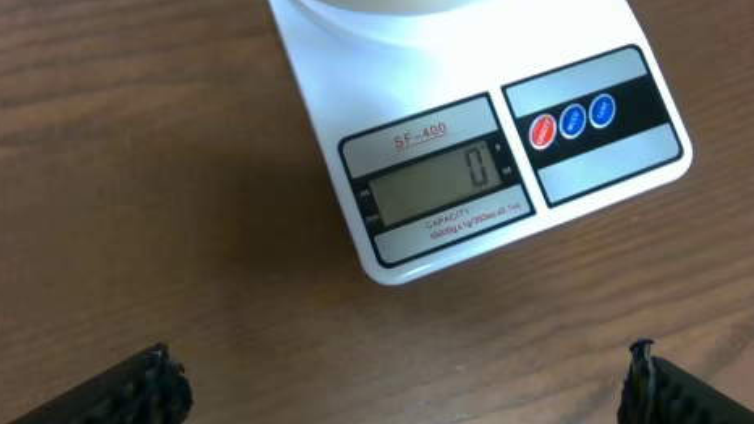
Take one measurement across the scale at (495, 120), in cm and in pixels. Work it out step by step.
Actual size ≈ 15.1 cm
Edge pixels: (314, 130), (633, 13)
Size in the image = √((633 - 314)² + (130 - 13)²) = 340 px
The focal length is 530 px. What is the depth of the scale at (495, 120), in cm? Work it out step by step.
Distance from the camera = focal length · actual size / size in the image = 530 · 15.1 / 340 = 23.5 cm
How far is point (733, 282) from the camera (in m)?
0.23
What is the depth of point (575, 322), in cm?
22.1
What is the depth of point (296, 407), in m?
0.21
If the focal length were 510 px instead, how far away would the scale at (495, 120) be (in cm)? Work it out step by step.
Distance from the camera = focal length · actual size / size in the image = 510 · 15.1 / 340 = 22.6 cm
